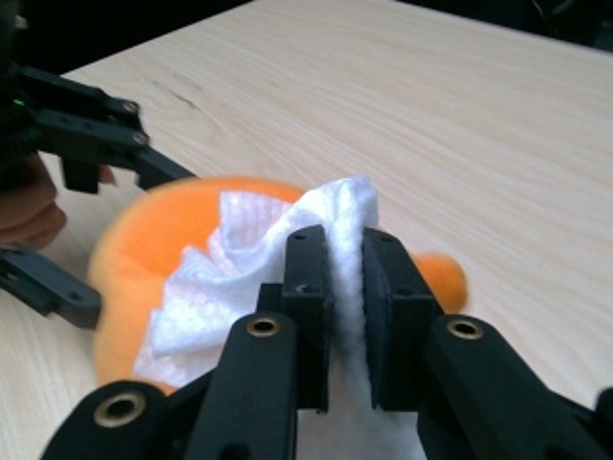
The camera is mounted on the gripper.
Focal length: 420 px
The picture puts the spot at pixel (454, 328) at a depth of 6.9 centimeters.
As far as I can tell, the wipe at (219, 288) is 11.1 centimeters from the camera.
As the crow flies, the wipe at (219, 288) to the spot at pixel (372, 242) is 4.4 centimeters.
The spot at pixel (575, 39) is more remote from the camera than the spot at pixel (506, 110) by 107.4 centimeters.
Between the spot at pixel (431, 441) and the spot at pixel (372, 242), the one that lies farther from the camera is the spot at pixel (372, 242).
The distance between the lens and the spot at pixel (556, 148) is 32.1 centimeters.
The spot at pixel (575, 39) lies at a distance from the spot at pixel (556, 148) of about 145.9 centimeters.
